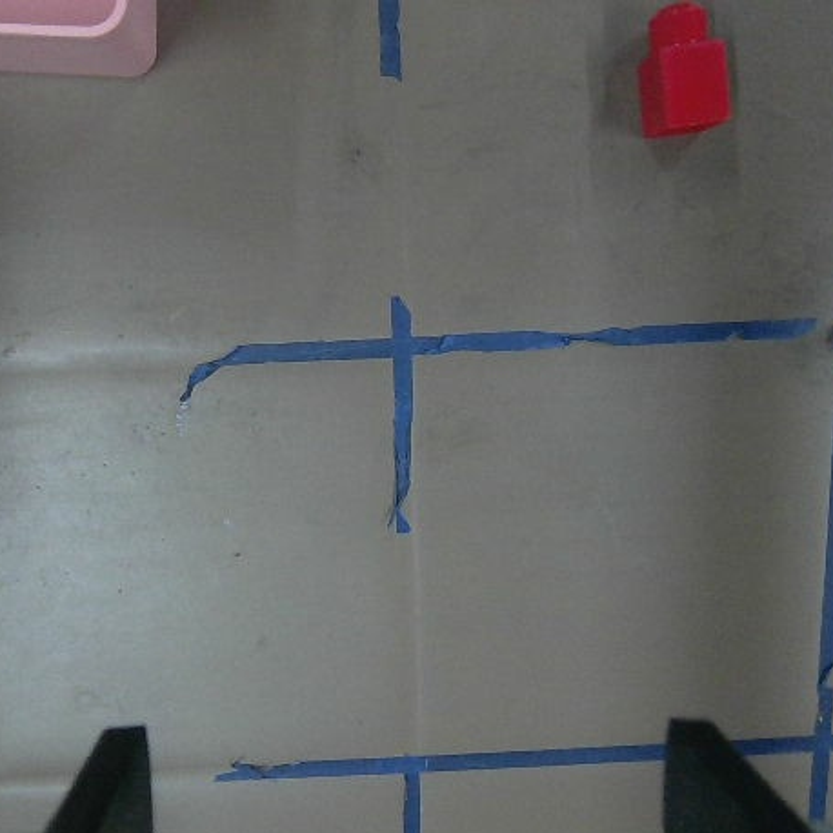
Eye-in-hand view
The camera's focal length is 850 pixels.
- end effector advance needed to reach the red brick at (684, 73): 10.3 inches
- alignment offset from the gripper's centerline to the red brick at (684, 73): right by 5.9 inches, up by 7.9 inches
